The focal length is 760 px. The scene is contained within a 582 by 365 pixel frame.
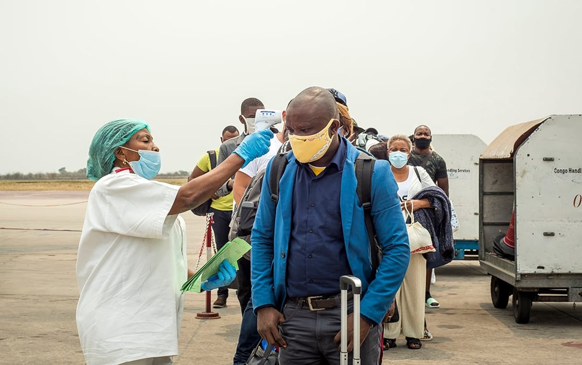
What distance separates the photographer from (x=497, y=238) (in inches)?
375

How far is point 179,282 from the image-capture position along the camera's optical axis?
3.79 metres

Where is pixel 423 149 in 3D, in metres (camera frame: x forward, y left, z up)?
(9.96, -1.74, 0.44)

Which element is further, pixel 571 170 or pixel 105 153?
pixel 571 170

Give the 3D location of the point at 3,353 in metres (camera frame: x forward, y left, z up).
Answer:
(6.94, 2.63, -1.56)

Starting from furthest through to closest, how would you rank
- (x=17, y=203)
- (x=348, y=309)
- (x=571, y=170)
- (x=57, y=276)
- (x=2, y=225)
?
(x=17, y=203)
(x=2, y=225)
(x=57, y=276)
(x=571, y=170)
(x=348, y=309)

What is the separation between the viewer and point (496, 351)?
708 cm

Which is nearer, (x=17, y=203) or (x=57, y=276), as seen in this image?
(x=57, y=276)

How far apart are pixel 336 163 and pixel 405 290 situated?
389 centimetres

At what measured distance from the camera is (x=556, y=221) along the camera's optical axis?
8023mm

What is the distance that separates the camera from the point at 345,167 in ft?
11.2

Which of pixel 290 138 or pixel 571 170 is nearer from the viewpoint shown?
pixel 290 138

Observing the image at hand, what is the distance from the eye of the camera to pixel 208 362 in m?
6.62

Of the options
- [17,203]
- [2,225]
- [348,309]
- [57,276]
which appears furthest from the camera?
[17,203]

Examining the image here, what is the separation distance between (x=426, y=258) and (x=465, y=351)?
0.94m

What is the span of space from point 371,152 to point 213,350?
7.97ft

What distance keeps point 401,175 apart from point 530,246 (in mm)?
1711

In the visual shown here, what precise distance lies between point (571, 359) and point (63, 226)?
19.6m

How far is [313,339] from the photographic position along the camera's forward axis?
3344 mm

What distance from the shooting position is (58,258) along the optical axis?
14.6 m

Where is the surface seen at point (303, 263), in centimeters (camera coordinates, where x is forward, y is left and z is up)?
(336, -6, -36)

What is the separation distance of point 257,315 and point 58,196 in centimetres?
5747

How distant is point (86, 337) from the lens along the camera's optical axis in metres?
3.53
